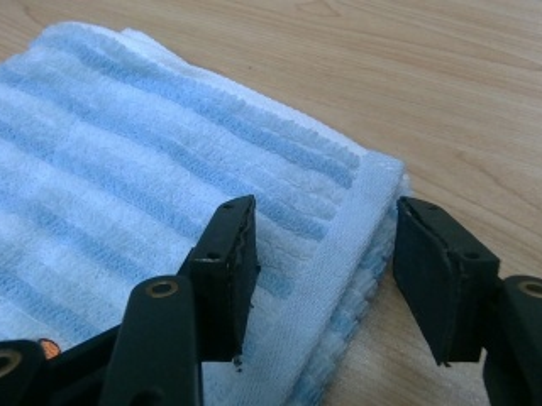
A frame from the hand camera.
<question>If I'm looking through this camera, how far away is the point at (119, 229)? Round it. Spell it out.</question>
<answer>eleven centimetres</answer>
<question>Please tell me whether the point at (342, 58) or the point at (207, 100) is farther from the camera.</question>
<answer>the point at (342, 58)</answer>
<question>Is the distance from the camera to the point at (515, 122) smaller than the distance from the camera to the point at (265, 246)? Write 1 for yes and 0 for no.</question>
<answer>0</answer>
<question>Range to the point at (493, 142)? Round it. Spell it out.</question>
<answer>thirteen centimetres</answer>
